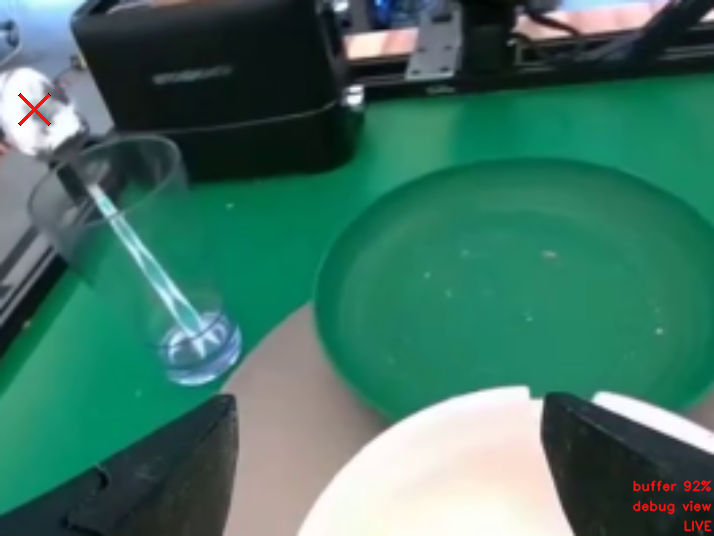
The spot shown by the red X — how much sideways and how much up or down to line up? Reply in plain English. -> Move 18.8cm to the left and 5.9cm up to align with the spot shown by the red X.
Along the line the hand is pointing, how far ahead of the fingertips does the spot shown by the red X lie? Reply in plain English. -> 25.0cm more.
